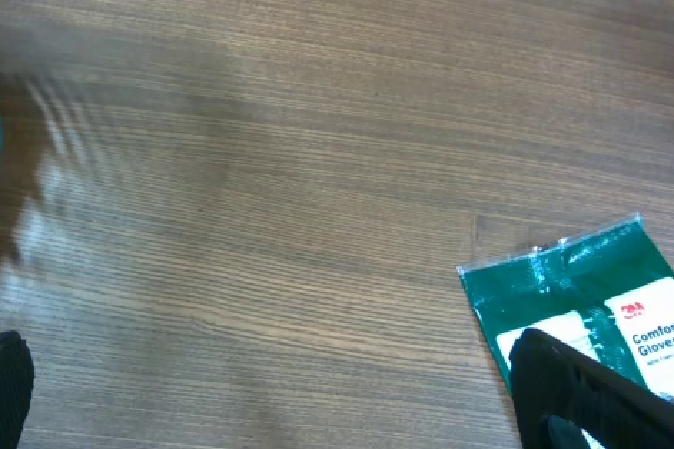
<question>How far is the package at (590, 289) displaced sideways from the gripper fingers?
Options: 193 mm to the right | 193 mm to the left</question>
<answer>193 mm to the right</answer>
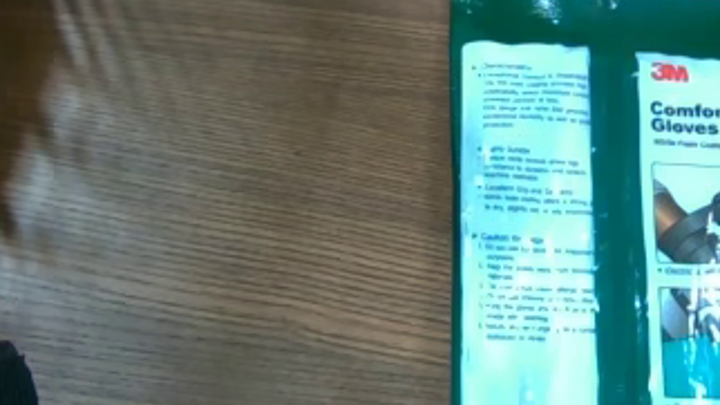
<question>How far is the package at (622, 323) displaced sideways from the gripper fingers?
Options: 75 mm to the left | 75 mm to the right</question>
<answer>75 mm to the right</answer>
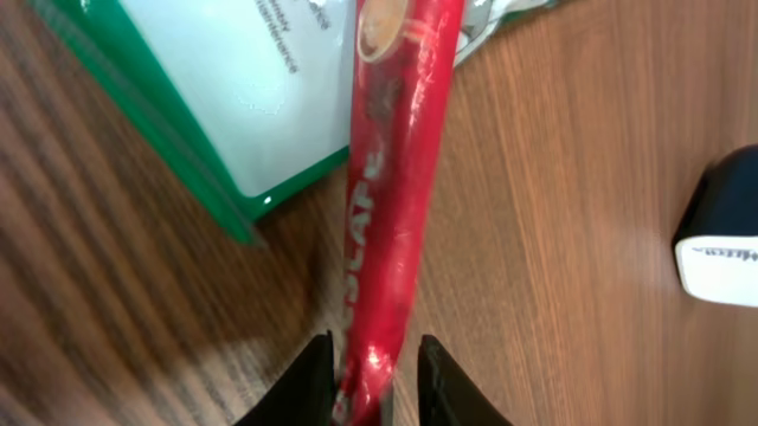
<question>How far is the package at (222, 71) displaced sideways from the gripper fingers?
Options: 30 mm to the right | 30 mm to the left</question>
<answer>30 mm to the left</answer>
